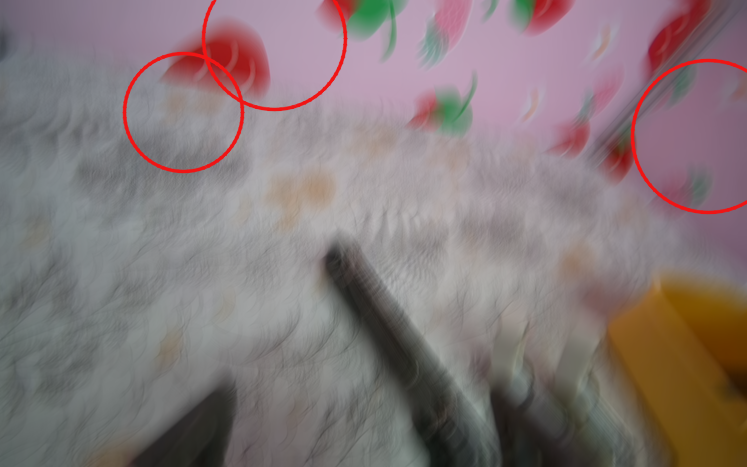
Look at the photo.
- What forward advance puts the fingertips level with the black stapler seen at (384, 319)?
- Approx. 3.6 inches.
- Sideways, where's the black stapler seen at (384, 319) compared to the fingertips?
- I'd say 0.7 inches to the right.
